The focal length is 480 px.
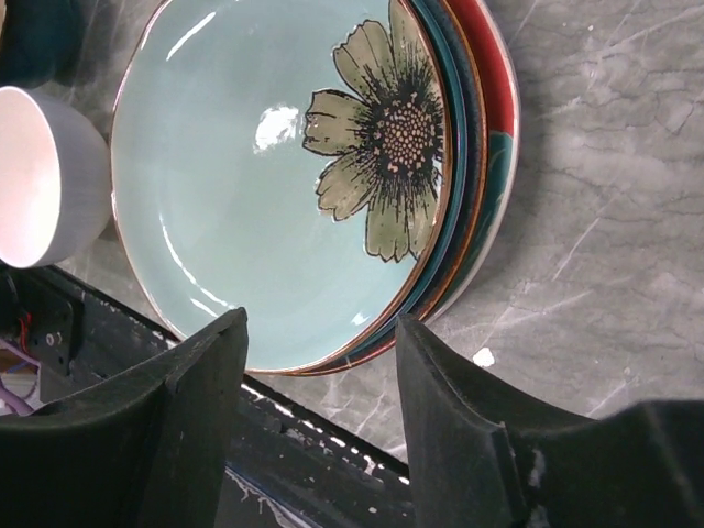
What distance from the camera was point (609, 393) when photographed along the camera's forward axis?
0.672ft

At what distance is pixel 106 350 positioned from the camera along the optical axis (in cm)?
37.8

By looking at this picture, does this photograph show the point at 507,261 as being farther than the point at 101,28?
No

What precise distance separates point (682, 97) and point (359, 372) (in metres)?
0.191

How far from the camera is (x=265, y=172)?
246mm

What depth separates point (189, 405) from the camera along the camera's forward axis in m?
0.088

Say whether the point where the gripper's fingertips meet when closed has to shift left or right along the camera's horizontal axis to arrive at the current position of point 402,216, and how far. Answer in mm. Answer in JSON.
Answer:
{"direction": "right", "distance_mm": 31}

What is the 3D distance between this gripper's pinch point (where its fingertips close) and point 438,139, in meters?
0.084

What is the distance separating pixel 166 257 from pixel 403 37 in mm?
173

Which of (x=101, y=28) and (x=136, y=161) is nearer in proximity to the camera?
(x=136, y=161)

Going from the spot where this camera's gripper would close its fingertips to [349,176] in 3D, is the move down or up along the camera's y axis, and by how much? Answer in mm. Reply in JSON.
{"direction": "up", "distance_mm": 57}

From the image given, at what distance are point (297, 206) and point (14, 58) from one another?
0.230 metres

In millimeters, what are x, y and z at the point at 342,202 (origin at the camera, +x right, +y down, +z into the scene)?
(-5, -28, 219)

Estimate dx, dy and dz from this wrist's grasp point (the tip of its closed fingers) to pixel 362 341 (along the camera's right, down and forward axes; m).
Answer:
(0.015, 0.015, 0.055)

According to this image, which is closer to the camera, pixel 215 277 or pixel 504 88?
pixel 504 88

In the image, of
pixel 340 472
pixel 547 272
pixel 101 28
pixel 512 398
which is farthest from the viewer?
pixel 101 28

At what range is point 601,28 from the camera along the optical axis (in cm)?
19.3

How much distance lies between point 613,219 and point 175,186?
0.722 feet

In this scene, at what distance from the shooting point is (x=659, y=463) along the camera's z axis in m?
0.031

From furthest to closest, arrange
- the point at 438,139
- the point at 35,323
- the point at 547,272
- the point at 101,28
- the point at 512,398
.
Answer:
the point at 35,323 → the point at 101,28 → the point at 547,272 → the point at 438,139 → the point at 512,398

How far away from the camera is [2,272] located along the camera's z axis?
1.361ft

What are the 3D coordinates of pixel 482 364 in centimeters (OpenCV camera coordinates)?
(6.2, 4.8, 23.1)

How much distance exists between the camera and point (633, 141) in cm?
19.2

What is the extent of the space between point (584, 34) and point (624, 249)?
0.089 metres

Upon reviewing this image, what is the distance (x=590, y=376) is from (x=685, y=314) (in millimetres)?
44

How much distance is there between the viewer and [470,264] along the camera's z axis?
0.194m

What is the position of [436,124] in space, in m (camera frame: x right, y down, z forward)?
(0.032, -0.052, 0.180)
